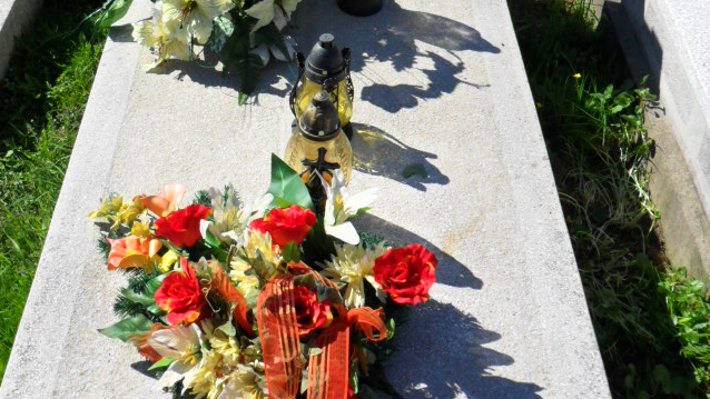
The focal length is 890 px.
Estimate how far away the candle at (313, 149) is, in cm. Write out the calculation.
Opposite edges: (324, 90), (317, 209)
True size: about 21.4 cm
Apparent size = sqrt((324 - 317)^2 + (209 - 90)^2) = 119 px
Distance = focal length * true size / apparent size = 890 * 21.4 / 119 = 160.1 cm
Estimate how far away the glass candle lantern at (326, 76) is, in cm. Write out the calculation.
Opposite edges: (323, 34), (348, 134)
True size: about 20.7 cm
Apparent size = sqrt((348 - 323)^2 + (134 - 34)^2) = 103 px
Distance = focal length * true size / apparent size = 890 * 20.7 / 103 = 178.9 cm
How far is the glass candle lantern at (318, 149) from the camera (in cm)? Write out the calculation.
Opposite edges: (324, 89), (317, 208)
True size: about 21.3 cm
Apparent size = sqrt((324 - 317)^2 + (208 - 89)^2) = 119 px
Distance = focal length * true size / apparent size = 890 * 21.3 / 119 = 159.3 cm
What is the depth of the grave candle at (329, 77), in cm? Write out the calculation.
Opposite edges: (323, 34), (348, 135)
True size: about 20.8 cm
Apparent size = sqrt((348 - 323)^2 + (135 - 34)^2) = 104 px
Distance = focal length * true size / apparent size = 890 * 20.8 / 104 = 178.0 cm
